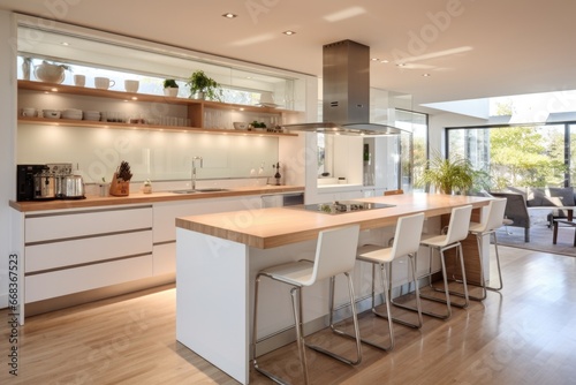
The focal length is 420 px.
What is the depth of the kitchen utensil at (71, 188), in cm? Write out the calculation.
Edge pixels: (72, 174), (72, 199)
Physical size ≈ 22.1 cm
Apparent size = 199 − 174 = 25 px
Distance = focal length × physical size ÷ apparent size = 420 × 22.1 ÷ 25 = 371.3 cm
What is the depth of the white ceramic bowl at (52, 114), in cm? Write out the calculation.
Edge pixels: (42, 113), (60, 114)
Physical size ≈ 16.4 cm
Apparent size = √((60 − 42)² + (114 − 113)²) = 18 px
Distance = focal length × physical size ÷ apparent size = 420 × 16.4 ÷ 18 = 382.7 cm
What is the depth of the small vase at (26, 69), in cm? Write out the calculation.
Edge pixels: (26, 57), (25, 80)
Physical size ≈ 19.6 cm
Apparent size = √((26 − 25)² + (80 − 57)²) = 23 px
Distance = focal length × physical size ÷ apparent size = 420 × 19.6 ÷ 23 = 357.9 cm
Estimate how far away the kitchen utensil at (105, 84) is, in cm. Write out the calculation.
Edge pixels: (94, 82), (114, 84)
Physical size ≈ 20.3 cm
Apparent size = √((114 − 94)² + (84 − 82)²) = 20 px
Distance = focal length × physical size ÷ apparent size = 420 × 20.3 ÷ 20 = 426.3 cm
